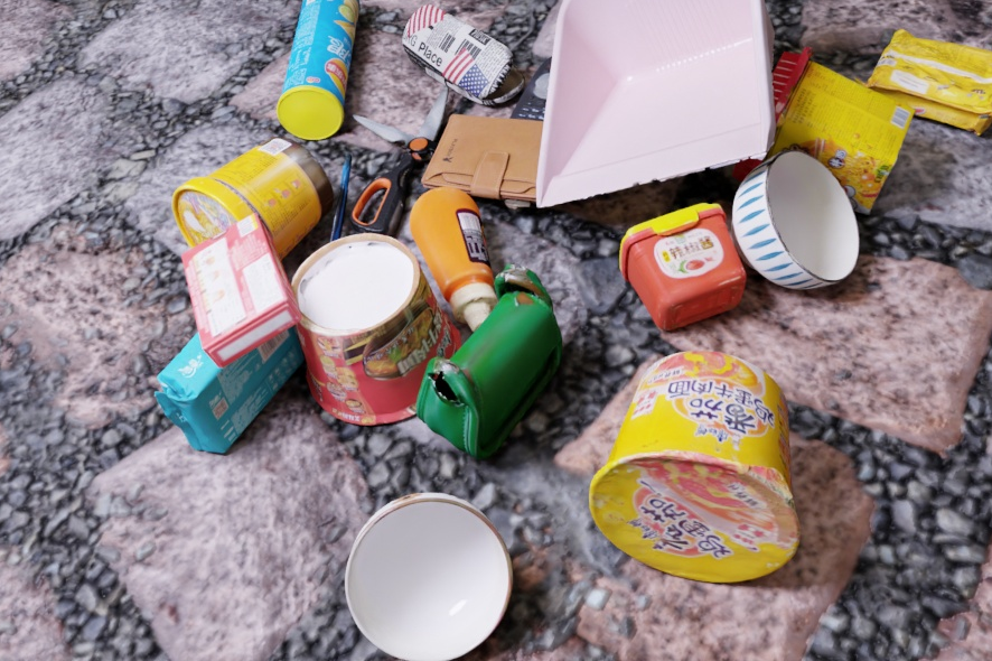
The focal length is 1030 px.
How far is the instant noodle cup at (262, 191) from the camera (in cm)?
98.0
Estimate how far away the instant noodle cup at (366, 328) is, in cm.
86.0
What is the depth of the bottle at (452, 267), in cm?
92.1
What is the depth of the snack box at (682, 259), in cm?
86.2
